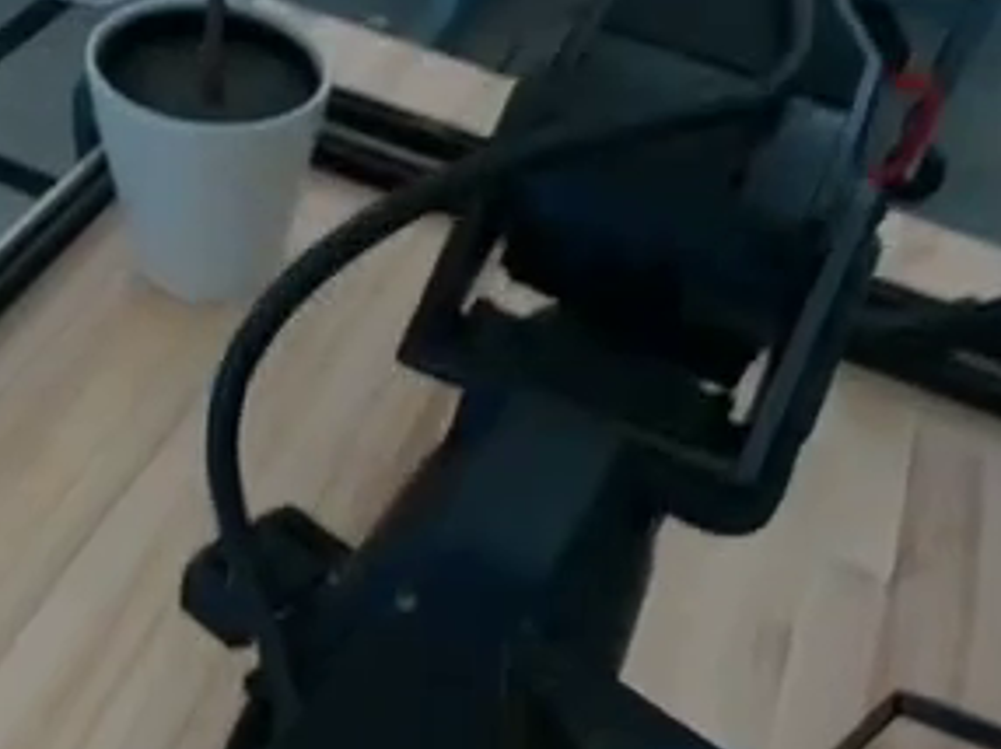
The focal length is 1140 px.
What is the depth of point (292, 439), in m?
0.640
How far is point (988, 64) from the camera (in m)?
2.693
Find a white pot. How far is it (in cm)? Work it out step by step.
Position in the image: (208, 141)
Edges: (113, 180), (322, 109)
Apparent size = √((322 − 113)² + (180 − 109)²) = 221 px
True size ≈ 12.3 cm
Distance = focal length × true size / apparent size = 1140 × 12.3 / 221 = 63.4 cm
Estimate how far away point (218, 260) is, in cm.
66.2
